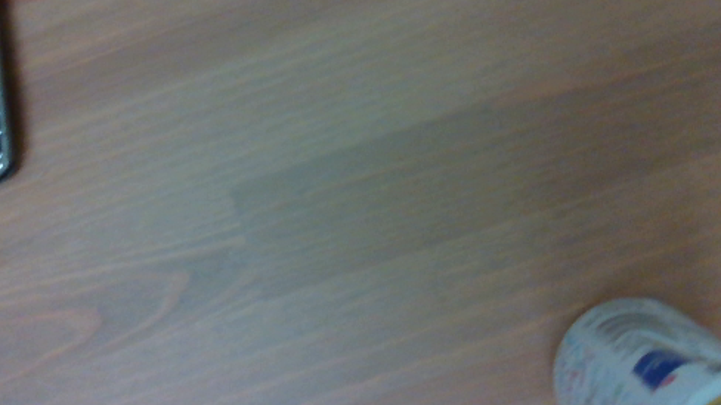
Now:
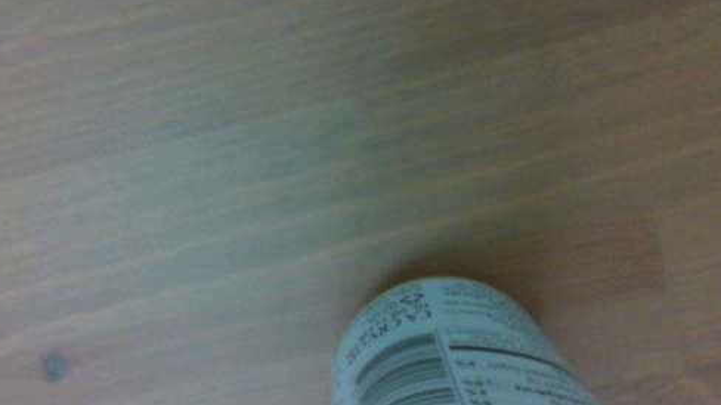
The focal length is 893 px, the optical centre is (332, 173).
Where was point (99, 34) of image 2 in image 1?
[368, 178]
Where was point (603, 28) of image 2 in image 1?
[720, 153]
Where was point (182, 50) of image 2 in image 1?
[426, 186]
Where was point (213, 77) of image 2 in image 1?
[448, 203]
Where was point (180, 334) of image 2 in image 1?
[430, 395]
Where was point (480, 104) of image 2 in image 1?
[639, 209]
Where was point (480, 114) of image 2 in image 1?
[640, 217]
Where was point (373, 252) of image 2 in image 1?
[570, 322]
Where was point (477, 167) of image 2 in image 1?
[641, 255]
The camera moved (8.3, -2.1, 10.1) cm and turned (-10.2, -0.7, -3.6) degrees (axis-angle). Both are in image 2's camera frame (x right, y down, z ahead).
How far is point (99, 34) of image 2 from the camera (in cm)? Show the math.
In image 1: (368, 178)
Lens distortion: small
Without the rotation = (368, 178) rotated by (10.2, 0.7, 3.6) degrees = (384, 20)
Disparity in x = 384 - 99 = 285 px
Pixels from centre = 384 - 332 = 52 px
Depth = (focal length * move right - pixels from centre * move ahead) / disparity = (893 * 8.3 - 52 * 10.1) / 285 = (7411.9 - 525.2) / 285 = 6886.7 / 285 = 24.2 cm
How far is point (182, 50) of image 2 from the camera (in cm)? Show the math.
In image 1: (426, 186)
Lens distortion: small
Without the rotation = (426, 186) rotated by (10.2, 0.7, 3.6) degrees = (442, 32)
Disparity in x = 442 - 182 = 260 px
Pixels from centre = 442 - 332 = 110 px
Depth = (focal length * move right - pixels from centre * move ahead) / disparity = (893 * 8.3 - 110 * 10.1) / 260 = (7411.9 - 1111) / 260 = 6300.9 / 260 = 24.2 cm
